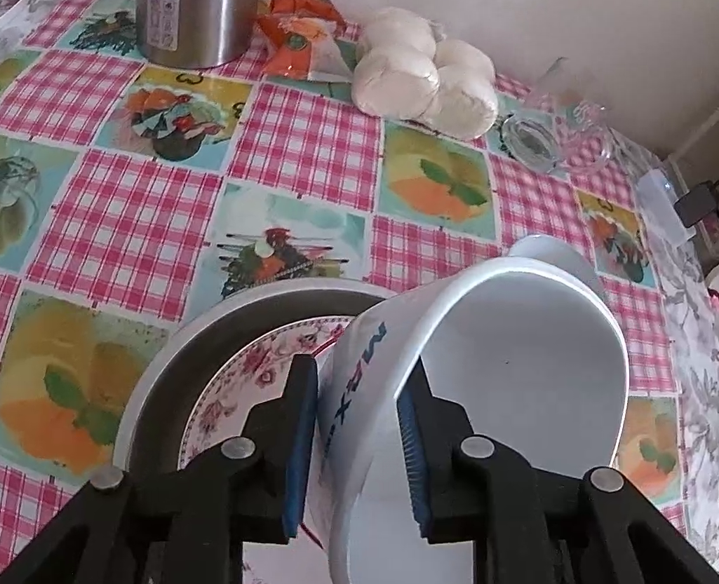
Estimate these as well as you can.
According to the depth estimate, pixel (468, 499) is 7.1 centimetres from the camera.
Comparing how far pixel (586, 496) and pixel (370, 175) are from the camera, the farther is pixel (370, 175).
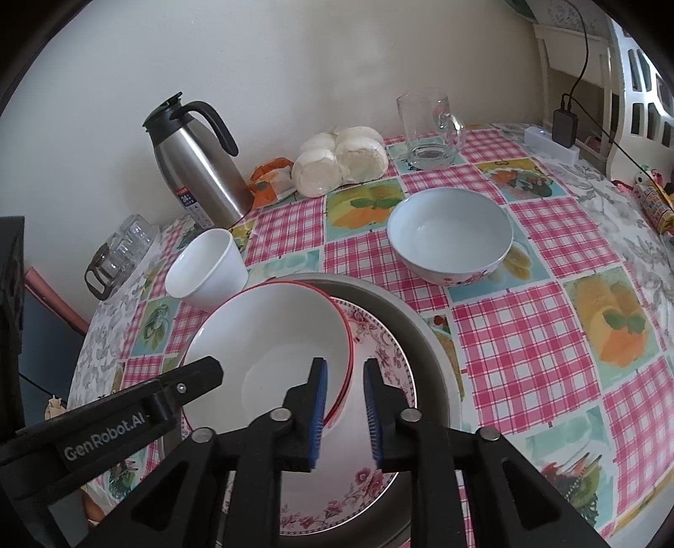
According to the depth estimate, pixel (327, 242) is 31.8 centimetres from the camera.
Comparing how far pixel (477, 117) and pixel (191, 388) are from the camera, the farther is pixel (477, 117).
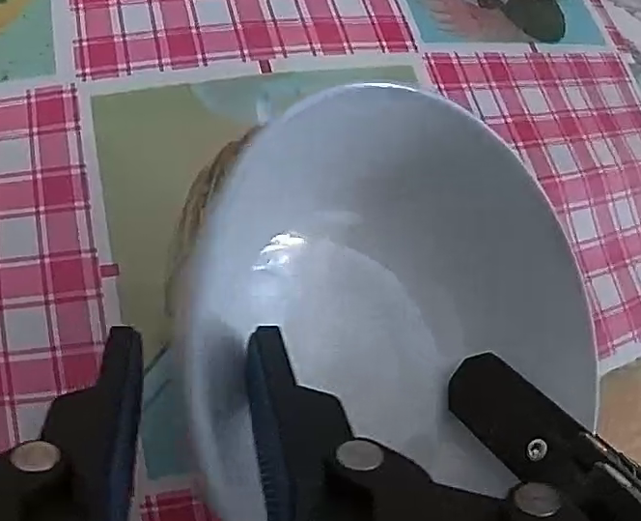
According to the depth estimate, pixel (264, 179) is 12.6 centimetres from the camera.
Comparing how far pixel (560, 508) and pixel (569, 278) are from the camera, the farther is pixel (569, 278).
